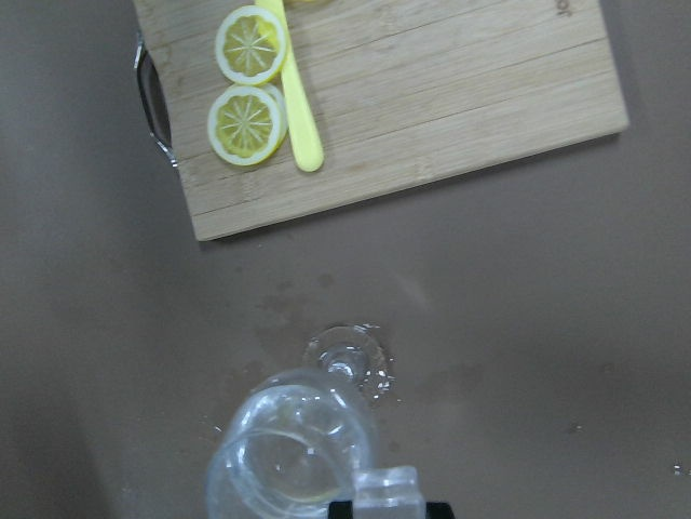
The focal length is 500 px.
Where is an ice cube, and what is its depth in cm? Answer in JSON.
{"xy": [388, 487], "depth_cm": 15.6}
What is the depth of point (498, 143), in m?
0.359
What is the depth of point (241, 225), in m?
0.394
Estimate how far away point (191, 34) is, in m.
0.390
